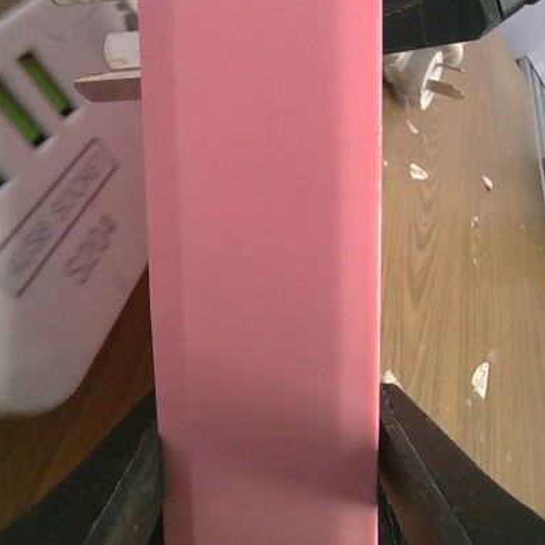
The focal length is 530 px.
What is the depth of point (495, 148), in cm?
44.8
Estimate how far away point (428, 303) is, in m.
0.26
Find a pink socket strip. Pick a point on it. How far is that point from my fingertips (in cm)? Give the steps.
Where the fingertips would meet: at (276, 419), depth ≈ 9.5 cm
Pink socket strip: at (261, 16), depth ≈ 6.0 cm
Ahead = object depth - fingertip depth = 6.0 - 9.5 = -3.5 cm
Right of the fingertips ≈ -0.2 cm
Down from the fingertips ≈ -5.8 cm
Total distance = √(ahead² + right² + down²) = √((-3.5)² + (-0.2)² + (-5.8)²) = 6.8 cm
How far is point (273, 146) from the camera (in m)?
0.06
